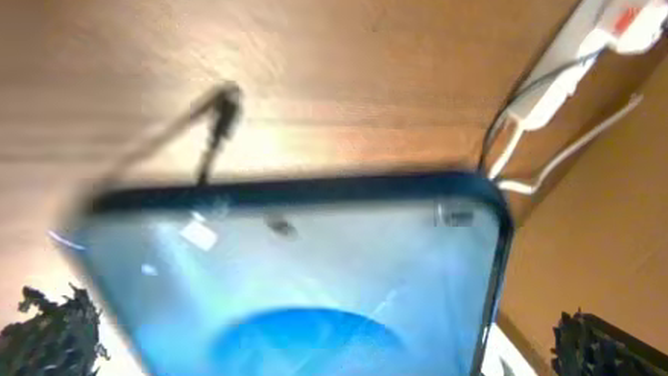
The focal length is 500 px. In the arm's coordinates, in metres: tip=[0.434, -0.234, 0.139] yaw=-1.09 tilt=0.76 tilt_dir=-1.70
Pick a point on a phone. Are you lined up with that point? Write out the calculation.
Phone: at (297, 291)
Going straight down, the gripper lands at: (74, 0)
Gap right in the picture: about -0.005 m (measured in the arm's xy plane; from this camera angle, the point appears right of the landing spot)
Gap up in the picture: about 0.017 m (measured in the arm's xy plane; from this camera angle, the point appears below the landing spot)
Picture right, in the arm's axes = (cos(yaw), sin(yaw)) = (cos(-1.09), sin(-1.09)) = (0.462, -0.887)
Picture up, in the arm's axes = (-sin(yaw), cos(yaw)) = (0.887, 0.462)
Move = gap right * picture right + gap up * picture up = -0.005 * (0.462, -0.887) + 0.017 * (0.887, 0.462) = (0.013, 0.012) m
Goal = tip + move = (0.434, -0.234) + (0.013, 0.012) = (0.447, -0.222) m
Distance to move = sqrt(0.013^2 + 0.012^2) = 0.018 m
Lined up (within 0.02 m)? 0.018 < 0.02, so yes
